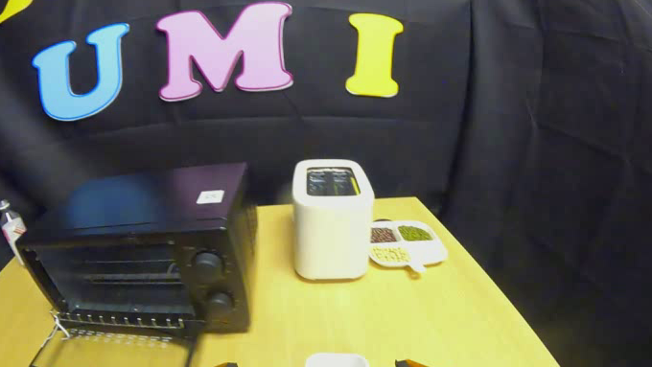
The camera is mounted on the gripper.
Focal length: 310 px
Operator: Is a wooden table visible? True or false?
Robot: true
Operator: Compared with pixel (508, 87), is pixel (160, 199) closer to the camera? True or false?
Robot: true
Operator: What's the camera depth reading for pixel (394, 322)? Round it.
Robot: approximately 16in
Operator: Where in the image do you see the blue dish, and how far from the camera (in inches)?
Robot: I'd need a view that shows the blue dish, and this one doesn't.
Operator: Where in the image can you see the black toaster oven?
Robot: (140, 258)
